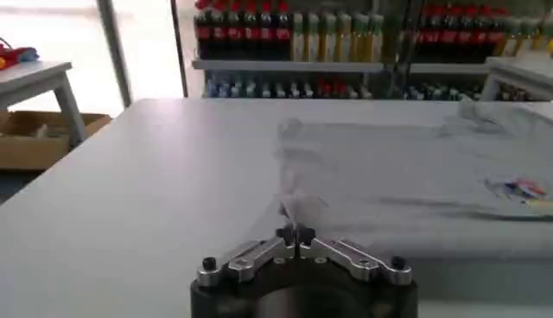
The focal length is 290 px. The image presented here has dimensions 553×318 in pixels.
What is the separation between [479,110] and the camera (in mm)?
570

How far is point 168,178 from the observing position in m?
0.363

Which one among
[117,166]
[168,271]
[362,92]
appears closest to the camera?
[168,271]

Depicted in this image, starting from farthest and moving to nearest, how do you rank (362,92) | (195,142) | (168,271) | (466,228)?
(362,92) → (195,142) → (466,228) → (168,271)

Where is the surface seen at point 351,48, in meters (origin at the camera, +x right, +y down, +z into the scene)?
(0.341, -0.526, 1.313)

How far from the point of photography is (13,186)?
1.653m

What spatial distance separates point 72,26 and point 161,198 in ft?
7.140

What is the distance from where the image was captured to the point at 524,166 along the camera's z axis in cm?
37.4

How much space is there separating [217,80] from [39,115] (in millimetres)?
1484

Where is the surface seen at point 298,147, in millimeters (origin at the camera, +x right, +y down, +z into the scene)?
(32, -23, 433)

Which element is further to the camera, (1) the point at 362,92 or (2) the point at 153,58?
(2) the point at 153,58

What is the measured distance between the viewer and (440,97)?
140.0cm

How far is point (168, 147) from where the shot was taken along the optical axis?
43.6cm

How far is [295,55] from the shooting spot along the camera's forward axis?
131.6 centimetres

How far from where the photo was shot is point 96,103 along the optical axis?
211.3 cm

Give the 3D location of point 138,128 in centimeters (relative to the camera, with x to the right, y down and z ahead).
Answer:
(-24.2, -6.0, 49.4)

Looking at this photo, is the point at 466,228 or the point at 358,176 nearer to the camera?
the point at 466,228

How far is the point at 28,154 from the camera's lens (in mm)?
1703

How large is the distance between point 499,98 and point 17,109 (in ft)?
10.231

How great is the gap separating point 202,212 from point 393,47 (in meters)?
1.250

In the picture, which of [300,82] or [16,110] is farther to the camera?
[16,110]

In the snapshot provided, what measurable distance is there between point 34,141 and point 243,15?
1.475 m

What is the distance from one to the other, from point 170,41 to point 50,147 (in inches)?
38.89
